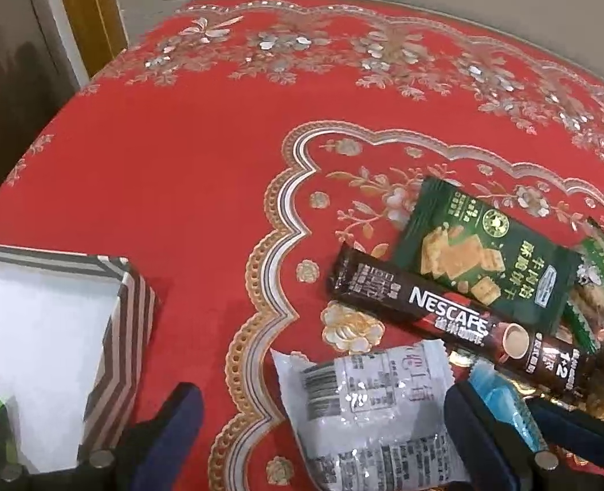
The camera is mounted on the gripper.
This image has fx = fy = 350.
* **point column 336, row 49 z-depth:** 29.8cm
* **point column 87, row 246 depth from viewpoint:** 17.4cm
* **striped box pixel:** column 130, row 309
* **which nearer point column 136, row 63 or the grey-white packet near column 374, row 423:** the grey-white packet near column 374, row 423
* **measured depth of the green cracker bag near column 482, row 252:** 15.3cm
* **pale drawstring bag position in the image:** not found
* **red tablecloth (x, y):** column 191, row 171
